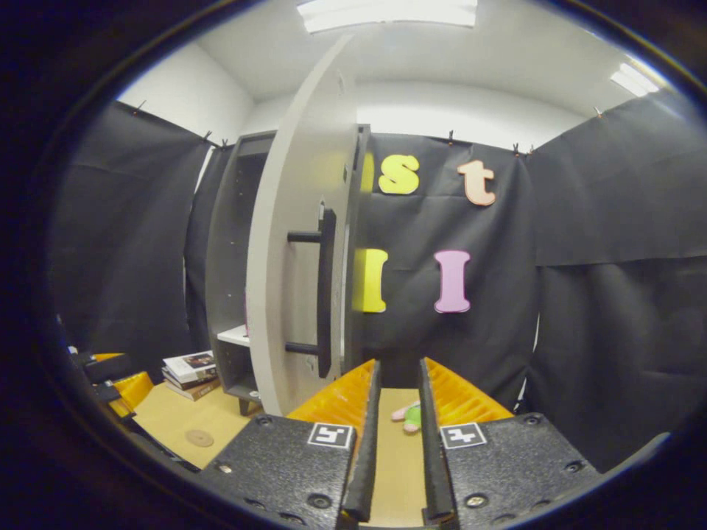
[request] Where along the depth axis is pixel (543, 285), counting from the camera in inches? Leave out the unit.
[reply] 31.8
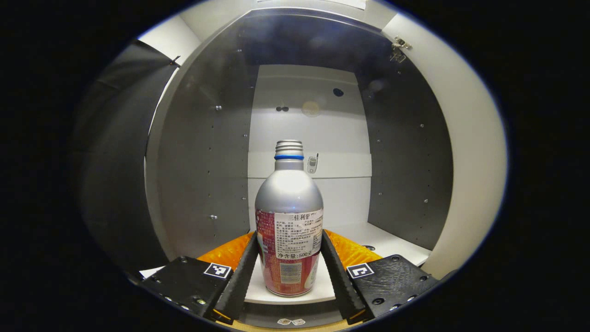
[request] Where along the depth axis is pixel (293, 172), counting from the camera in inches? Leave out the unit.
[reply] 4.4
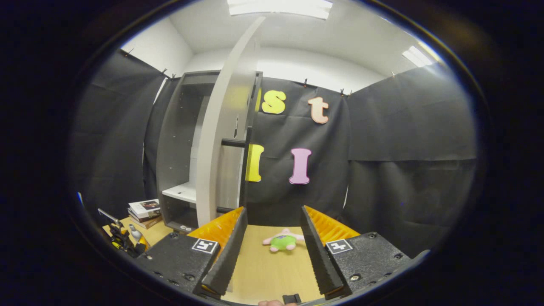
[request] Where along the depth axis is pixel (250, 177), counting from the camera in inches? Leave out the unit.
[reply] 40.6
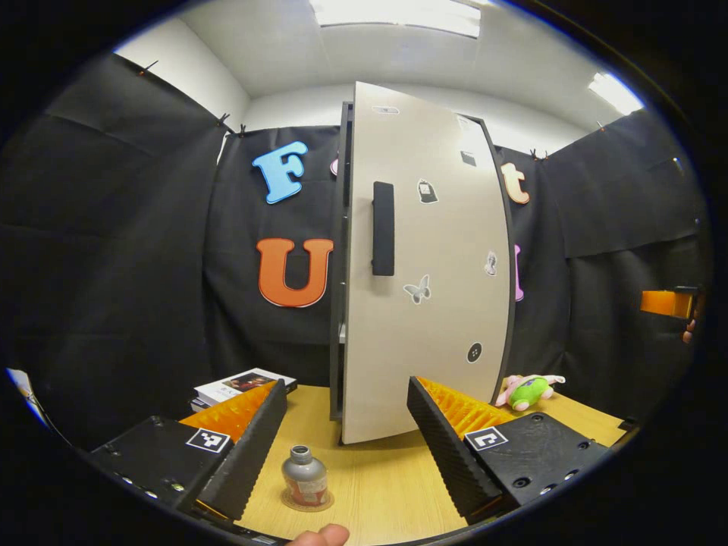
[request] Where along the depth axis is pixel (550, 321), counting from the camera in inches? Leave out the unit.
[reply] 35.2
